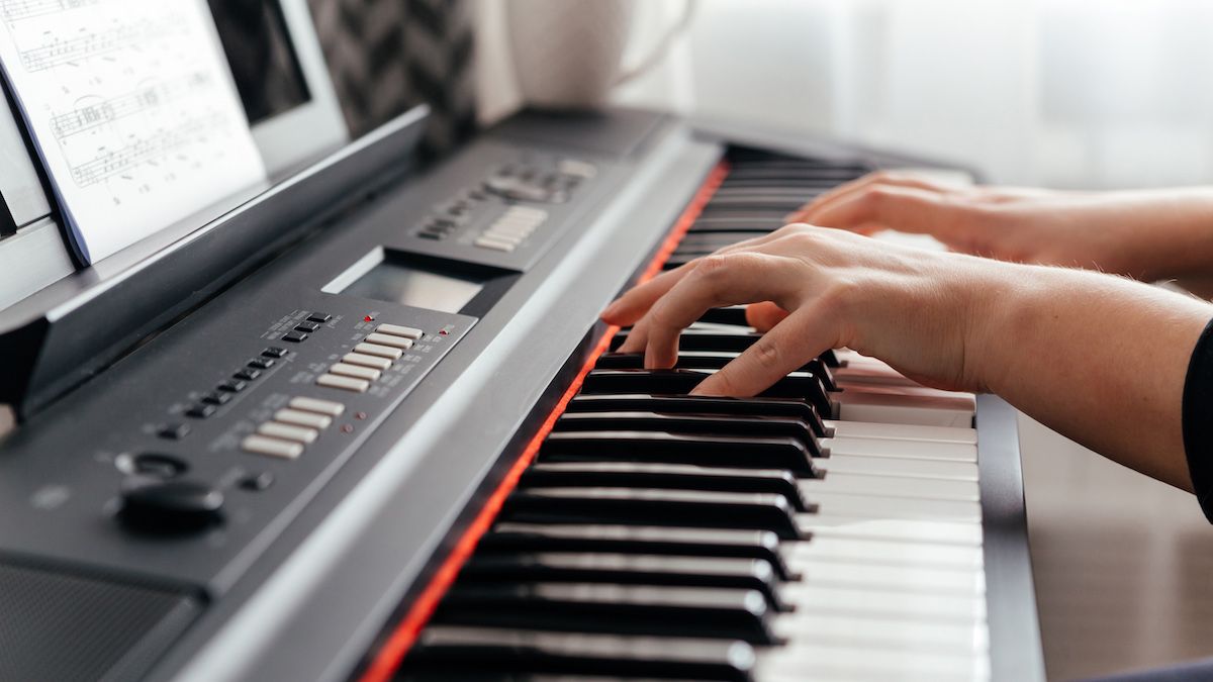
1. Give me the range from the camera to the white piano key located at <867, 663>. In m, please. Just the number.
0.386
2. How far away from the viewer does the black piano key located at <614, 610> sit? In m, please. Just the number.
0.393
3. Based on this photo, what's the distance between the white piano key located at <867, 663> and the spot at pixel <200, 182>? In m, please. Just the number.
0.262
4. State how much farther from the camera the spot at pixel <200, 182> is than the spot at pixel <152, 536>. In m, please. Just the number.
0.126
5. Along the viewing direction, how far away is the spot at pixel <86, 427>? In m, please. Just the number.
0.430
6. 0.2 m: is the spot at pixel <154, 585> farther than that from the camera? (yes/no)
Yes.
